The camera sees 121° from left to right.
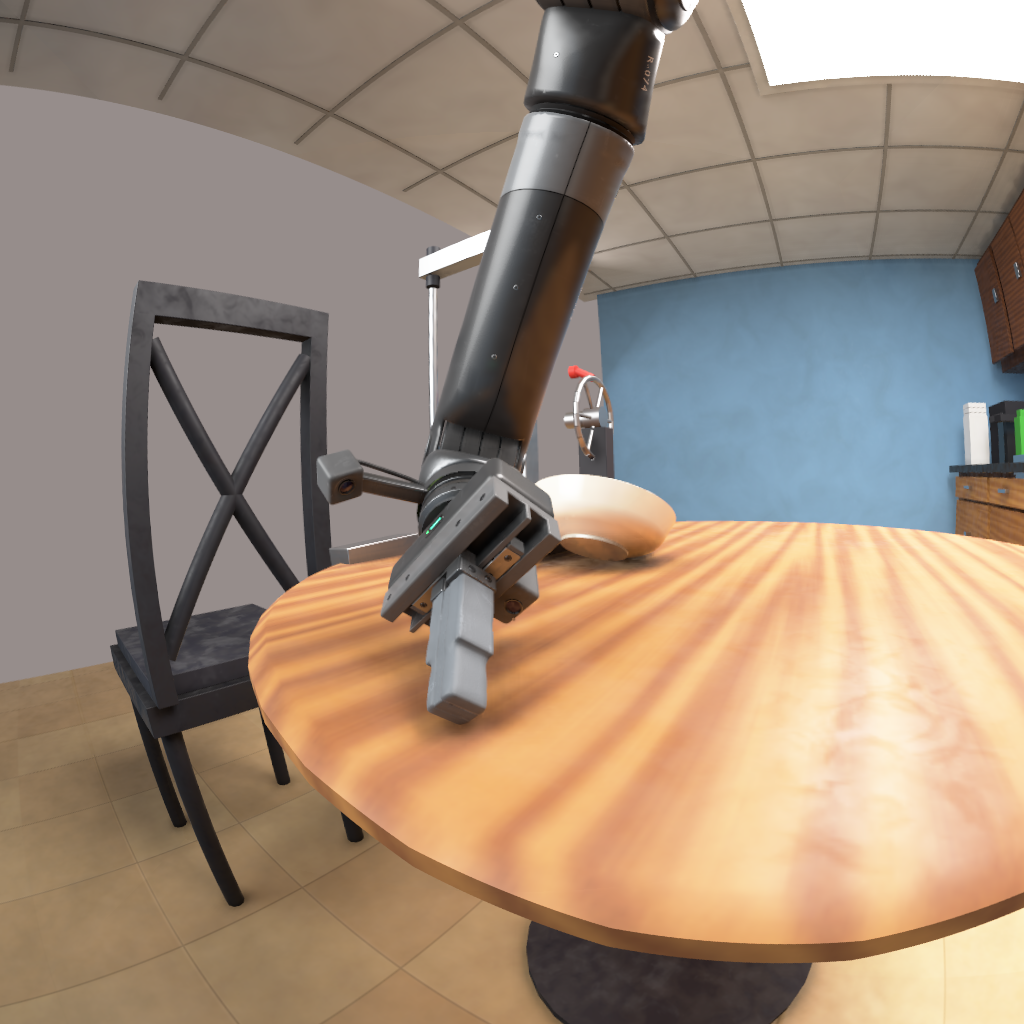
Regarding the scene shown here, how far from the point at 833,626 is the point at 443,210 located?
10.608 ft

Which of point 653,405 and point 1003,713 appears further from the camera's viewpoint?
point 653,405

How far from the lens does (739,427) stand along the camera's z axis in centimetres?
370.0

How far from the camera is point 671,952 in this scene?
0.290 ft

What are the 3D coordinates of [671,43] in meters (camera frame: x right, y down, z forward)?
(0.645, -1.894, 1.221)

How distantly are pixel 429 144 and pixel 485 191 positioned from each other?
584mm

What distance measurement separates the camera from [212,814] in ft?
3.165

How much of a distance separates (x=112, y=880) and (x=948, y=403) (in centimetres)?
507.7

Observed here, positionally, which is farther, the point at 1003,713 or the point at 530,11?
the point at 530,11

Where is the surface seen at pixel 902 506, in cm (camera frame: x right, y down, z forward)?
(306.7, -4.3, 293.6)

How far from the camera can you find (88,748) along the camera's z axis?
1.103 metres

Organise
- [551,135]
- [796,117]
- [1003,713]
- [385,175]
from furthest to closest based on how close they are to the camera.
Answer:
[385,175]
[796,117]
[551,135]
[1003,713]

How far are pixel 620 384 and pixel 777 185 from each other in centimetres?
235.9

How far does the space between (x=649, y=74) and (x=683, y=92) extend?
222.0 cm

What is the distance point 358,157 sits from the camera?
6.618 ft

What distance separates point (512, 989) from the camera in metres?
0.549

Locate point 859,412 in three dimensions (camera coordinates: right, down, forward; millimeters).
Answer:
(2752, -788, 3091)

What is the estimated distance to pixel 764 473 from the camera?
360.9 cm

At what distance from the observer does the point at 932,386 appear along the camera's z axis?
2.689 m

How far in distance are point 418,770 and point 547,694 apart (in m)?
0.088

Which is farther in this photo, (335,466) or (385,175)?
(385,175)

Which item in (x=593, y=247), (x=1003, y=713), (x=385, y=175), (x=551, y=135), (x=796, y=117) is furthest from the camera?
(x=385, y=175)

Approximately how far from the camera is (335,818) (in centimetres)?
104.5
